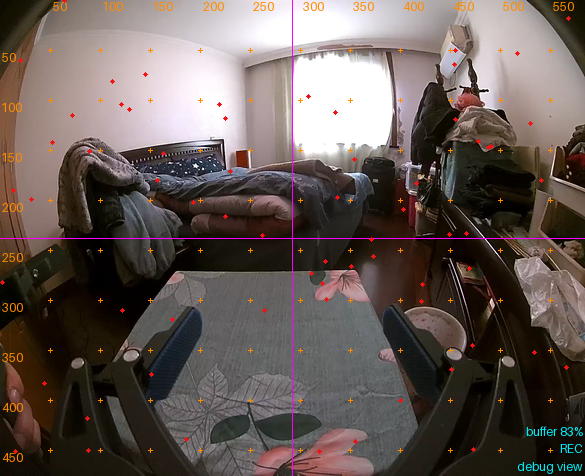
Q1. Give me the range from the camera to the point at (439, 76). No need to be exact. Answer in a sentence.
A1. By my estimate, the point at (439, 76) is 1233 mm from the camera.

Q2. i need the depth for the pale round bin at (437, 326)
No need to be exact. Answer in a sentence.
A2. Measured from the camera, the pale round bin at (437, 326) is 556 mm away.

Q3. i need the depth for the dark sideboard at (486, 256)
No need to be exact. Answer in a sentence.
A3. The camera sees the dark sideboard at (486, 256) at a depth of 503 mm.

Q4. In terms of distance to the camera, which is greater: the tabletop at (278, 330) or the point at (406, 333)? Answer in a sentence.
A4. Of the tabletop at (278, 330) and the point at (406, 333), the one sitting further away is the tabletop at (278, 330).

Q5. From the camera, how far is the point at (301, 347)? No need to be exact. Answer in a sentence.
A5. By my estimate, the point at (301, 347) is 396 mm from the camera.

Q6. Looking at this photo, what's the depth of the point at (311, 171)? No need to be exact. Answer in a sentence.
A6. By my estimate, the point at (311, 171) is 915 mm from the camera.

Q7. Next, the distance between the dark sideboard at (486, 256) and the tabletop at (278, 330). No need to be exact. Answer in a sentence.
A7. Measured in 3D, the distance from the dark sideboard at (486, 256) to the tabletop at (278, 330) is 647 mm.

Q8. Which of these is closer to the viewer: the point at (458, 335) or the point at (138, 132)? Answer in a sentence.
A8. Of the point at (458, 335) and the point at (138, 132), the one in front from the camera's view is the point at (458, 335).

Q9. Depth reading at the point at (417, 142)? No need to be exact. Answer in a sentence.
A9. The point at (417, 142) has a depth from the camera of 1357 mm.

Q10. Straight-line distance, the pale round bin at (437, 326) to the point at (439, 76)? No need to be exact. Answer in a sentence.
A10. The 3D distance between the pale round bin at (437, 326) and the point at (439, 76) comes to 2017 mm.

